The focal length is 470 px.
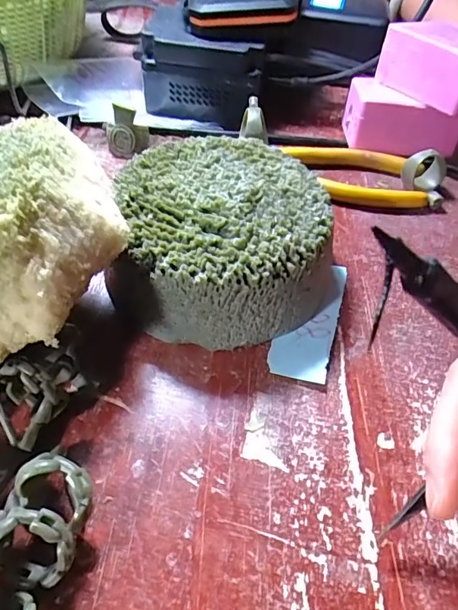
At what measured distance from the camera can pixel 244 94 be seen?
1.001ft

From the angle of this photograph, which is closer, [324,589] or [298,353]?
[324,589]

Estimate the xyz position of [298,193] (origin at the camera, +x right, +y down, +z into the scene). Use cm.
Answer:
(3.2, -5.1, 21.2)

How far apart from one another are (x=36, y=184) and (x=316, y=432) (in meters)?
0.136

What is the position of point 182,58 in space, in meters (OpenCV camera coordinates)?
(-0.029, -0.156, 0.297)

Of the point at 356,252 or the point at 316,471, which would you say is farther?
the point at 356,252

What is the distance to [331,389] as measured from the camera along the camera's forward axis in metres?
0.196

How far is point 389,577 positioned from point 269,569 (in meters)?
0.040

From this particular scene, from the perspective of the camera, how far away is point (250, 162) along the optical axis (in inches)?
8.84

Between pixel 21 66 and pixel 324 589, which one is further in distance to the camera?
pixel 21 66

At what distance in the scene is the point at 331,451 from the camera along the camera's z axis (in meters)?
0.179

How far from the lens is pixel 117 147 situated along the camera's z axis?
296 millimetres

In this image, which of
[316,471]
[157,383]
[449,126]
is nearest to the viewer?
[316,471]

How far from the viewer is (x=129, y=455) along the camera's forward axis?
176 millimetres

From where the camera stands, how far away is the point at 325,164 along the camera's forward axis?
0.984 feet

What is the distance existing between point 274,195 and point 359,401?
0.320 feet

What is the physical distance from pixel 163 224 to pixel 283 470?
0.108 m

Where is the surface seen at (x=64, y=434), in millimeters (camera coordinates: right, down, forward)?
(-63, 50, 181)

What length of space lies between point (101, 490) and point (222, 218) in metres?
0.114

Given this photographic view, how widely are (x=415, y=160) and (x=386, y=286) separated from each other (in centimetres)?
9.3

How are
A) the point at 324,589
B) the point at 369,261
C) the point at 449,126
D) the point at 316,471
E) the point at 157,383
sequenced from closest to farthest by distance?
the point at 324,589
the point at 316,471
the point at 157,383
the point at 369,261
the point at 449,126

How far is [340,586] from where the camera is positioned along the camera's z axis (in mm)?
149

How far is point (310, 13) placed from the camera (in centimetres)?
34.2
